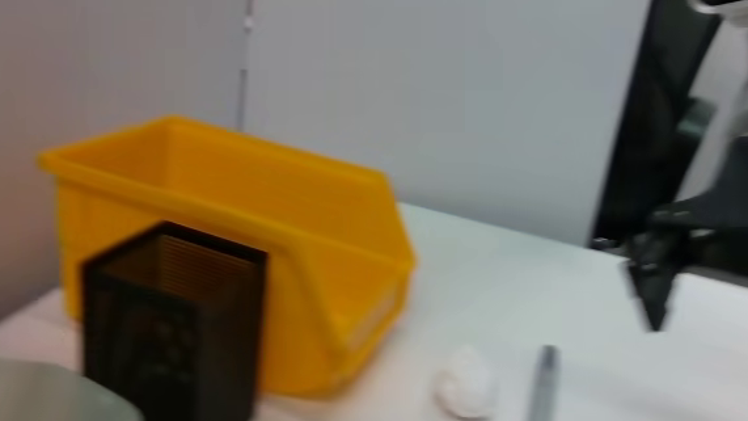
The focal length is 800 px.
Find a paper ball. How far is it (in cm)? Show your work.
Pixel: (467, 383)
Edges: (465, 346), (465, 420)
Size in pixels = 420 - 346 = 74 px
Actual size ~ 4.8 cm
Distance from the camera = focal length * actual size / size in pixels = 800 * 4.8 / 74 = 51.9 cm
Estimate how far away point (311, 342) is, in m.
0.472
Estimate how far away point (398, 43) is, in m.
0.838
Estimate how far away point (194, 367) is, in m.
0.393
